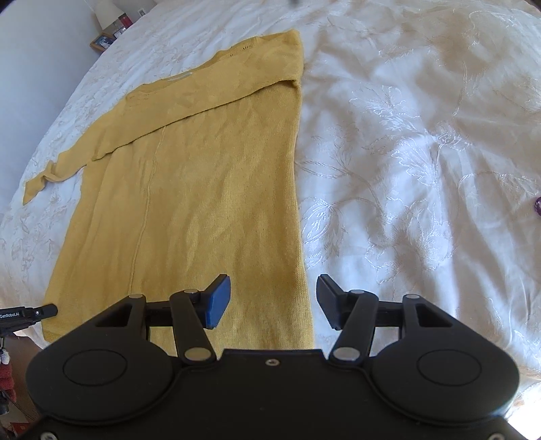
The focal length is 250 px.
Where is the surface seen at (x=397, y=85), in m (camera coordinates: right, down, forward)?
(0.134, -0.146, 0.217)

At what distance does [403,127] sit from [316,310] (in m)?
0.17

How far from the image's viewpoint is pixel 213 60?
343 millimetres

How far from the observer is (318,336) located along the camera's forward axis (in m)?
0.16

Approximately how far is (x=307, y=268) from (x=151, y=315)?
0.386 feet

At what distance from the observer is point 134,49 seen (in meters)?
0.56

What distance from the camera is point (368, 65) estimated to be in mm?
240

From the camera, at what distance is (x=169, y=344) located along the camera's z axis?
16.7 cm

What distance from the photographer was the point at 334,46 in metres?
0.27

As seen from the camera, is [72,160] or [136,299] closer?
[136,299]

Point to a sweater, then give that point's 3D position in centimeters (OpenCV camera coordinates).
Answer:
[256, 169], at (-1.5, -4.7, 22.6)

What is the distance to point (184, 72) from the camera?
360 millimetres

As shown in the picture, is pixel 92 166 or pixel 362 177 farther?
pixel 92 166

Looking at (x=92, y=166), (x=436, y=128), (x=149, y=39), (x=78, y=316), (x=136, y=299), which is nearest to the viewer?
(x=136, y=299)

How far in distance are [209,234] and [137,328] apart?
0.15 m

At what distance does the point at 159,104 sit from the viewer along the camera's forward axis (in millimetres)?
335

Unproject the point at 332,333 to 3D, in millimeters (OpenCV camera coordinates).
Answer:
(40, 77, 154)

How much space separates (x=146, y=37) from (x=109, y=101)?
1.180 feet
